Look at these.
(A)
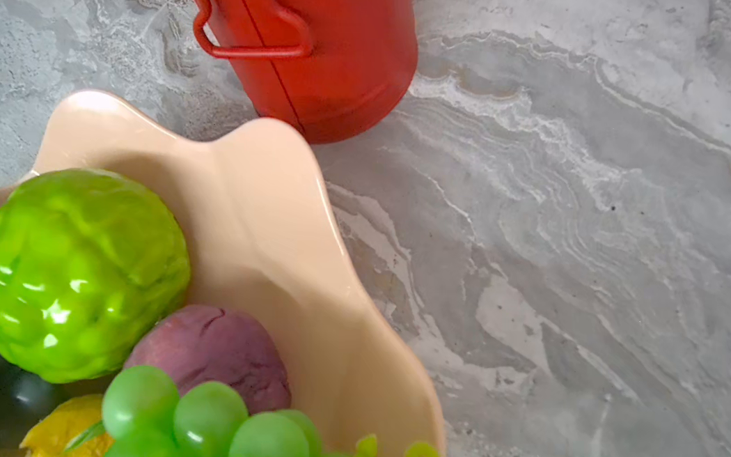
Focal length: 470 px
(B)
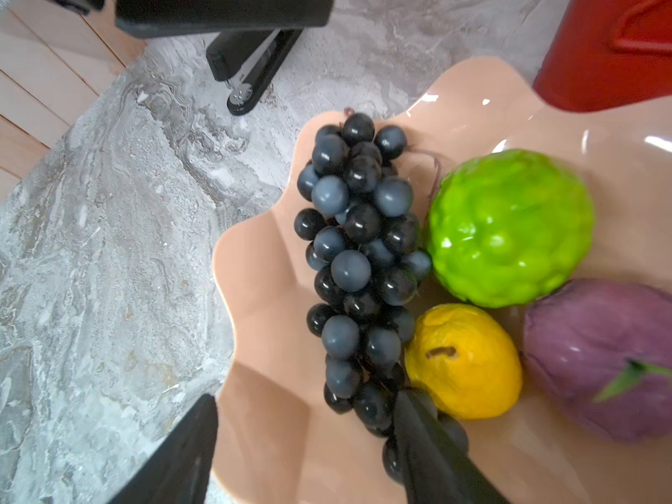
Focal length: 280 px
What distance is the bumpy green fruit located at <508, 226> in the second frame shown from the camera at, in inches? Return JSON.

{"value_in": 4.7}

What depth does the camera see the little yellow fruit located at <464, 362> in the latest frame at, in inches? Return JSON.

{"value_in": 4.9}

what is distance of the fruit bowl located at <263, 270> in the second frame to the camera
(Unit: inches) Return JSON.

{"value_in": 6.7}

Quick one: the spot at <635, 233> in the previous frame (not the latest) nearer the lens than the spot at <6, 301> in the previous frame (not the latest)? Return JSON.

{"value": false}

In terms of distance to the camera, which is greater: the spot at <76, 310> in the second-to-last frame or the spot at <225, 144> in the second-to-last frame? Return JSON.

{"value": "spot at <225, 144> in the second-to-last frame"}

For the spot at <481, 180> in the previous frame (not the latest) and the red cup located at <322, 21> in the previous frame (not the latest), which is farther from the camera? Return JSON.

{"value": "spot at <481, 180> in the previous frame (not the latest)"}

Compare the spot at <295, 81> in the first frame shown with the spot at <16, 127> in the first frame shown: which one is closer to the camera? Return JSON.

{"value": "spot at <295, 81> in the first frame shown"}

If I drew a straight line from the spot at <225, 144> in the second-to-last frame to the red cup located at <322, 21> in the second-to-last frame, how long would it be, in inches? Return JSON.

{"value_in": 2.2}

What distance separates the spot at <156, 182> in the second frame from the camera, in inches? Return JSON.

{"value_in": 11.6}

